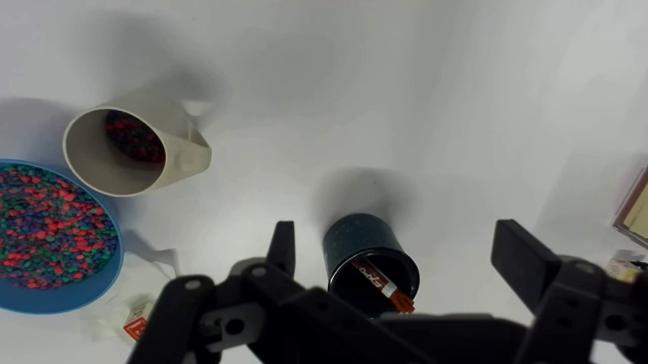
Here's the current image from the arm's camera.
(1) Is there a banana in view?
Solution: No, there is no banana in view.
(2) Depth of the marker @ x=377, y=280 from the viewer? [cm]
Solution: 42.2 cm
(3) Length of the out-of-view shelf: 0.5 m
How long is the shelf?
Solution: The shelf is 0.5 m long.
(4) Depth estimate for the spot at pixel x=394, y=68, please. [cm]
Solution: 40.8 cm
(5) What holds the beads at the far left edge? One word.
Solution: Bowl
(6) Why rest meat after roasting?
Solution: Resting lets the juices settle so the meat stays moist when cut.
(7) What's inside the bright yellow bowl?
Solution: The bowl is blue; it holds small colorful beads.
